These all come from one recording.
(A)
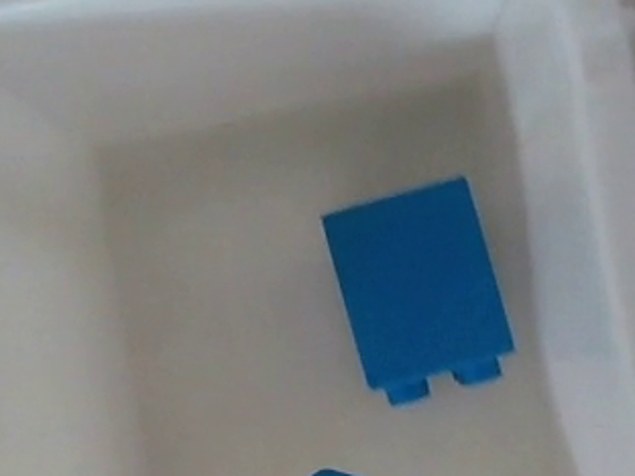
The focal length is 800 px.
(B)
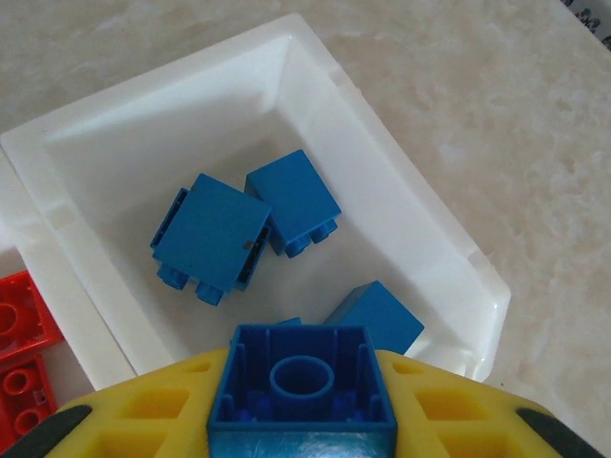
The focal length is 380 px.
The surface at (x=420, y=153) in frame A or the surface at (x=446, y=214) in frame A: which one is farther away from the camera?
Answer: The surface at (x=420, y=153) in frame A is farther.
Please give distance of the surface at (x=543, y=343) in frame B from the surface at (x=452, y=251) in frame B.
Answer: Straight line: 13.3 centimeters.
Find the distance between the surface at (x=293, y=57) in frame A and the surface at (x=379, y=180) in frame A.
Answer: Roughly 4.3 centimeters in a straight line.
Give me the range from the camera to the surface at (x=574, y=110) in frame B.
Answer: It's roughly 27.6 centimeters from the lens.
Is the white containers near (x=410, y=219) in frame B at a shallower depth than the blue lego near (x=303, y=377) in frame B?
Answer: Nope
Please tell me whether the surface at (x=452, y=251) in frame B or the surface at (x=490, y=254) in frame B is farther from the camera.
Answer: The surface at (x=490, y=254) in frame B is more distant.
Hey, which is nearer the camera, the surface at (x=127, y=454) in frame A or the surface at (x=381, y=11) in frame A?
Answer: The surface at (x=381, y=11) in frame A is nearer the lens.
